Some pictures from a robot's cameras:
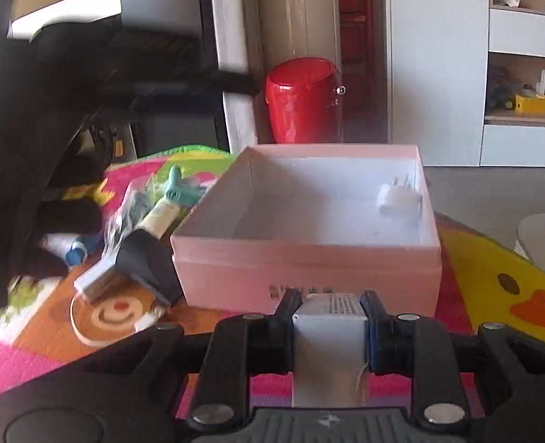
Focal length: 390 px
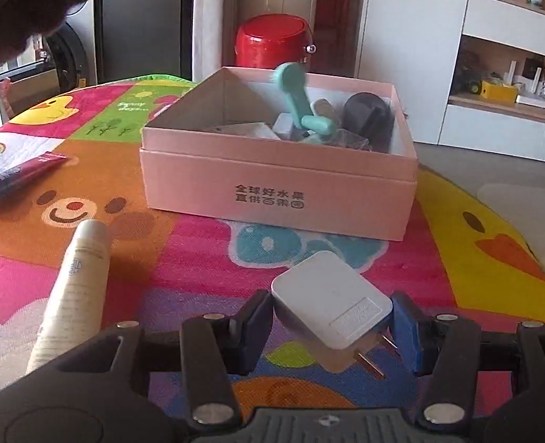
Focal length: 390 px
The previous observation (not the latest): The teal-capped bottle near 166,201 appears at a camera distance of 17.9 inches.
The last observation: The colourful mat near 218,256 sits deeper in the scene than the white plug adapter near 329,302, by 5.6 inches.
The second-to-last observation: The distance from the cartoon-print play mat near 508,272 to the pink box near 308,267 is 7.9 inches.
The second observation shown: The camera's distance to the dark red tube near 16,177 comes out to 12.7 inches.
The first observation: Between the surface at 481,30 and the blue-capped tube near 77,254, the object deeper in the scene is the surface at 481,30.
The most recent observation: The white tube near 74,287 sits 8.1 inches from the camera.
